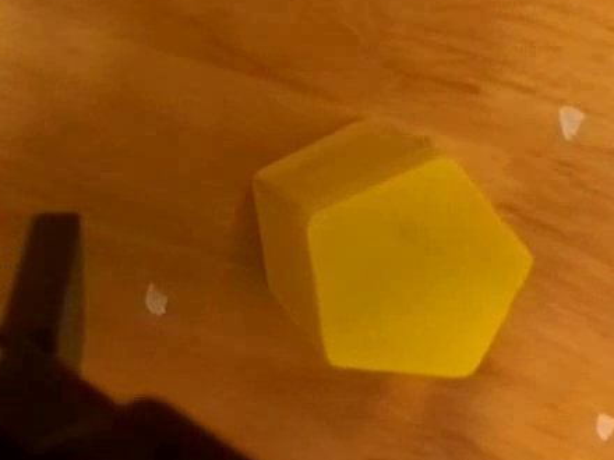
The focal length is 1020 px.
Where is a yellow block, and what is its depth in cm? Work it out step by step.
Location: (398, 261)
Edges: (301, 151), (476, 366)
Size in pixels = sqrt((476 - 301)**2 + (366 - 151)**2) = 277 px
Real size ~ 5.3 cm
Depth = focal length * real size / size in pixels = 1020 * 5.3 / 277 = 19.5 cm
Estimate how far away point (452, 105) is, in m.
0.216
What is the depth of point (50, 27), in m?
0.202
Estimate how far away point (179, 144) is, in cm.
21.0
